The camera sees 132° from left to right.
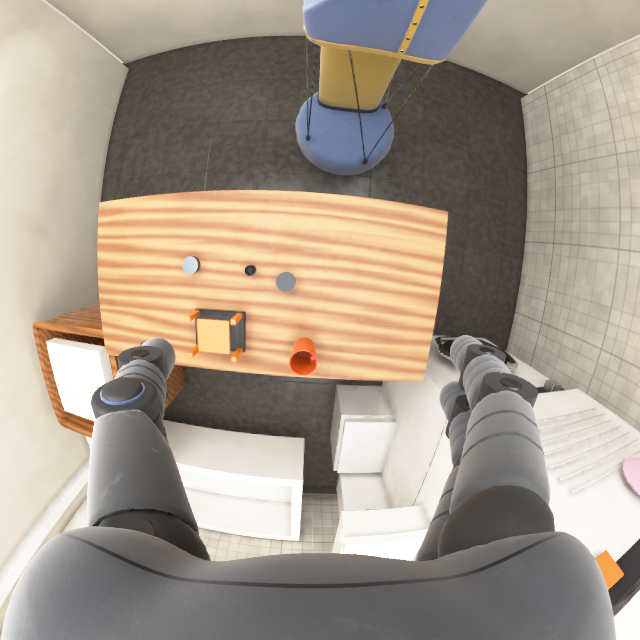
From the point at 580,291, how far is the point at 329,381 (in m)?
1.680

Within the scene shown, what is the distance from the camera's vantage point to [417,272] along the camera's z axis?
0.848 meters

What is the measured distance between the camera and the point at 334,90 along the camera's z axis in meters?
0.993

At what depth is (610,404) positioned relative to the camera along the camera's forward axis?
0.791 m

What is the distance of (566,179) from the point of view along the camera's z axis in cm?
107.6

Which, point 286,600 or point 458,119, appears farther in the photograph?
point 458,119

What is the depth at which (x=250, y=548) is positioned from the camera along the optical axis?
1.446 m

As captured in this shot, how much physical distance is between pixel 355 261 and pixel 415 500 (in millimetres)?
1062

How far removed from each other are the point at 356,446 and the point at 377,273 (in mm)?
1067

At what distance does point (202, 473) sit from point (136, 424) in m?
1.695

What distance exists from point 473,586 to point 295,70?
205.4 cm

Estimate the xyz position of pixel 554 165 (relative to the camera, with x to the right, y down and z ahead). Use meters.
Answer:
(1.528, -1.006, 1.151)

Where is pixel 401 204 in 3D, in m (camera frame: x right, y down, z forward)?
(0.254, -0.360, 0.792)

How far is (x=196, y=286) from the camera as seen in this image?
2.760 feet

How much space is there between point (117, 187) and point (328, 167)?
145.0 cm

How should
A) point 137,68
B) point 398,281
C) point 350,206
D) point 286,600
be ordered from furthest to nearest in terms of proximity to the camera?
point 137,68, point 398,281, point 350,206, point 286,600

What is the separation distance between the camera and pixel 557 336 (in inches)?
49.63

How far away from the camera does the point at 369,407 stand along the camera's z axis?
154.3 cm

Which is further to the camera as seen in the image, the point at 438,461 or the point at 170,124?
the point at 170,124

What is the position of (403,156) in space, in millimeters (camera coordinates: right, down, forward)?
(507, -994, 1438)

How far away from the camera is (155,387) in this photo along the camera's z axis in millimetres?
90

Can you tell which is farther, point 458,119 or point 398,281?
point 458,119

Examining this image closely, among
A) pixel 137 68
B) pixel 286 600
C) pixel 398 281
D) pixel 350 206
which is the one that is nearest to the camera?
pixel 286 600
